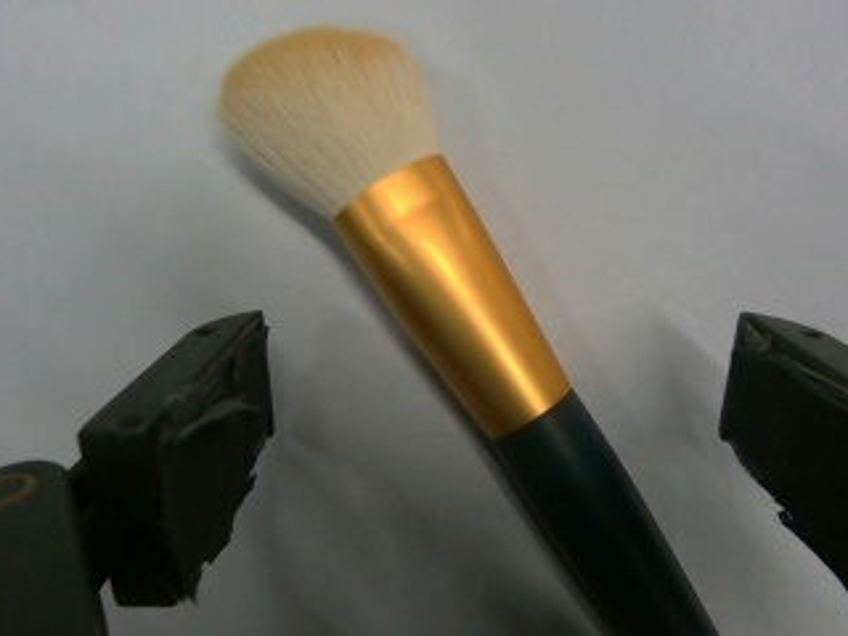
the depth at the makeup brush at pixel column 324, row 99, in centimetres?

Approx. 9.6 cm.

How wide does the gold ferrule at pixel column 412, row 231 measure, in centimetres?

Approx. 1.9 cm.

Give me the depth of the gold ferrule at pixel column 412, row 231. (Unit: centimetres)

Approx. 9.5 cm.

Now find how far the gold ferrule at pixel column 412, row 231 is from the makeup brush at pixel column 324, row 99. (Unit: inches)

Approx. 1.1 in.

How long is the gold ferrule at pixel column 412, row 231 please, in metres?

Approx. 0.046 m.

